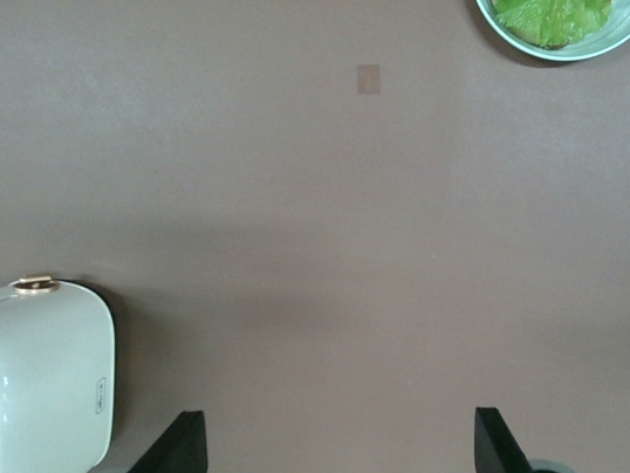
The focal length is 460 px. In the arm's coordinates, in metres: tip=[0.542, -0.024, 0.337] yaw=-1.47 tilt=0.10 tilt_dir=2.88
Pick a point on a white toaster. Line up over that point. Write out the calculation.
White toaster: at (54, 331)
Spot straight below the gripper: (373, 245)
Gap right in the image ≈ -0.304 m
Gap up in the image ≈ -0.062 m
Image right, in the arm's axes = (cos(yaw), sin(yaw)) = (cos(-1.47), sin(-1.47)) = (0.101, -0.995)
Image up, in the arm's axes = (-sin(yaw), cos(yaw)) = (0.995, 0.101)
Move = gap right * image right + gap up * image up = -0.304 * (0.101, -0.995) + (-0.062) * (0.995, 0.101) = (-0.092, 0.296) m
New position = tip + move = (0.542, -0.024) + (-0.092, 0.296) = (0.450, 0.272) m
Length of the move = sqrt((-0.092)^2 + 0.296^2) = 0.310 m
Lined up to begin with (within 0.02 m)? 0.310 >= 0.02, so no
